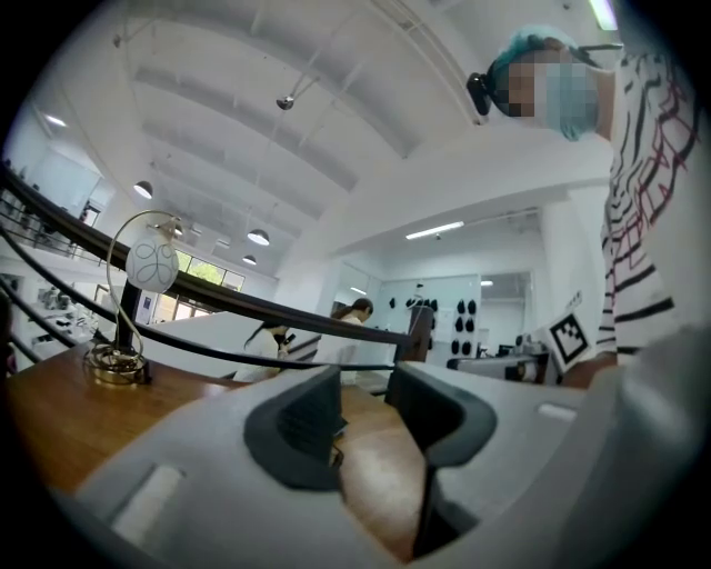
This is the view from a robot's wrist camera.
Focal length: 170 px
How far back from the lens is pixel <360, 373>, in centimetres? 347.5 centimetres
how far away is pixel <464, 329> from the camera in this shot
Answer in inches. 117.0 inches
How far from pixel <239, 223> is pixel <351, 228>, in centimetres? 523.9 centimetres
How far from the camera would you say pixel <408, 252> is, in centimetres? 470.0 centimetres
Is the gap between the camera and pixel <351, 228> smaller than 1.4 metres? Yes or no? no
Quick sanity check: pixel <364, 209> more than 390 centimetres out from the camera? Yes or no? no
